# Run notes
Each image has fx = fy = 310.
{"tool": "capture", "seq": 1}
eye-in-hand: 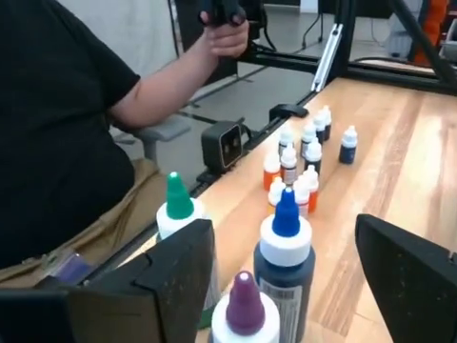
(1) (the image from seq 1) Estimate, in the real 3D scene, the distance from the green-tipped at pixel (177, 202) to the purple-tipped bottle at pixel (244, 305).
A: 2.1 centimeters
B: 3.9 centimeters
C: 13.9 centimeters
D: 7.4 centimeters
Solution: D
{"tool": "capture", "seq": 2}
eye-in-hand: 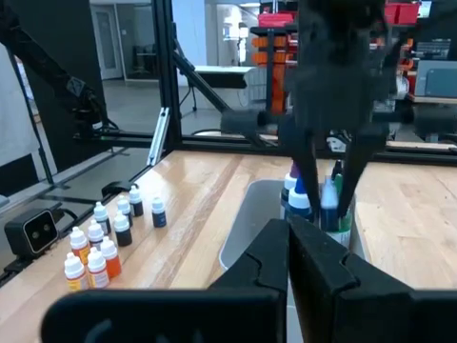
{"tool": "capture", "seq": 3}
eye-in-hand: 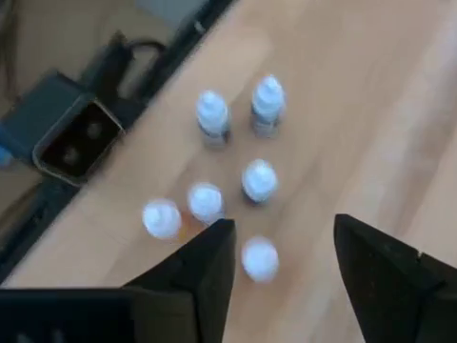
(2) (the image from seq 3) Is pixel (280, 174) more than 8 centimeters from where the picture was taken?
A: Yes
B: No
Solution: A
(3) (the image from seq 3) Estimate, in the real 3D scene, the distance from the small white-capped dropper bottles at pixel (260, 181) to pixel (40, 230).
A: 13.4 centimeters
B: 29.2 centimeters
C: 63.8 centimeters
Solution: A
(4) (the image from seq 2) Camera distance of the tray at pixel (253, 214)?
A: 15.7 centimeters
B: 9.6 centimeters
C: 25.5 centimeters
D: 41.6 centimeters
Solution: D
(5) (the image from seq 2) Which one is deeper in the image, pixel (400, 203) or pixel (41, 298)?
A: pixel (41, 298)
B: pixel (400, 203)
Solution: B
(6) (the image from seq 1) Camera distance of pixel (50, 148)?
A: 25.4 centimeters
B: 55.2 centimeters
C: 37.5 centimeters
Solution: B
